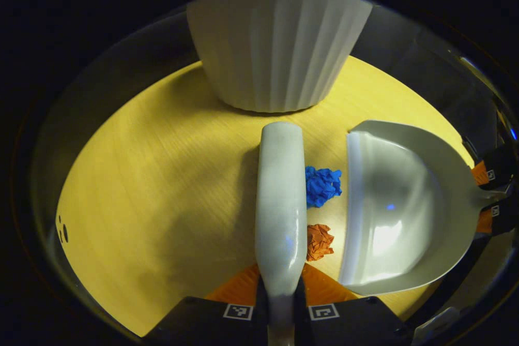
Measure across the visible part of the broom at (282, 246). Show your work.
Actual span ~ 3.4 cm
Opposite edges: (254, 246), (306, 247)
Span in pixels = sqrt((306 - 254)**2 + (247 - 246)**2) = 52 px
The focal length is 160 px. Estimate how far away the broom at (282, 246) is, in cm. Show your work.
Depth = focal length * actual span / span in pixels = 160 * 3.4 / 52 = 10.5 cm
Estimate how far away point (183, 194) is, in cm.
15.0
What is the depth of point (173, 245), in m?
0.138
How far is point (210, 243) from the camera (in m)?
0.142
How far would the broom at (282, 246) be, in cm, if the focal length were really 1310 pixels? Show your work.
Depth = focal length * actual span / span in pixels = 1310 * 3.4 / 52 = 85.7 cm
